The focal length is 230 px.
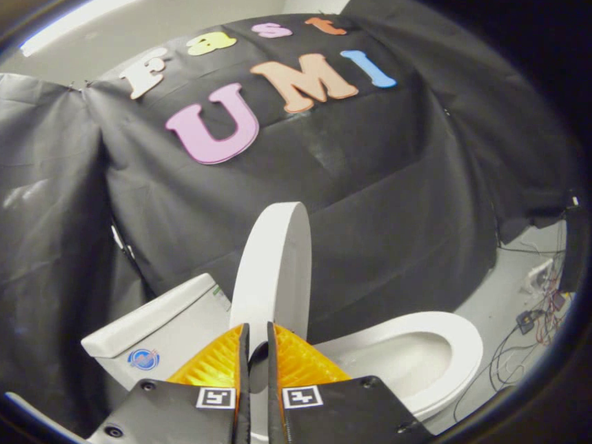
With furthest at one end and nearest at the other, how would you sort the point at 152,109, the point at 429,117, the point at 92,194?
the point at 429,117 > the point at 152,109 > the point at 92,194

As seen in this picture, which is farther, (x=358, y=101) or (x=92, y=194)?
(x=358, y=101)

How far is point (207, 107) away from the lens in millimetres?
660

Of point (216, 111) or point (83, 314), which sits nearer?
point (83, 314)

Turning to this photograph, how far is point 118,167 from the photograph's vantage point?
63.3cm

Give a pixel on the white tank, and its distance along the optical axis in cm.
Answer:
(160,325), 22.4 cm

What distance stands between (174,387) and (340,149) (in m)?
0.757

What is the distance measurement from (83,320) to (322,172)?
818 mm

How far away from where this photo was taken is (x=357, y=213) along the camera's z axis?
70.0 cm

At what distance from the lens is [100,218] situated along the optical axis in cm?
52.3

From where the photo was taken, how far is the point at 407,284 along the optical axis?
2.315ft

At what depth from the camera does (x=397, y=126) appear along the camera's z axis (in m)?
0.722

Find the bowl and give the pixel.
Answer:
(402,363)

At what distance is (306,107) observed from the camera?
0.679m

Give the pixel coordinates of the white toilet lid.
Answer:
(273, 270)

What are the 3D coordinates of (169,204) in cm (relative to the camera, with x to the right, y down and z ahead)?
(-40.9, -7.3, 65.6)

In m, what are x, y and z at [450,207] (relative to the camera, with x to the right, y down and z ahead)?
(0.616, -0.079, 0.741)

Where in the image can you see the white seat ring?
[453,346]

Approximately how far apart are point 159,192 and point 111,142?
14.48 inches

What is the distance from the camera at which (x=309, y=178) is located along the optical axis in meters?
0.691

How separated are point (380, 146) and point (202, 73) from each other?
744 millimetres
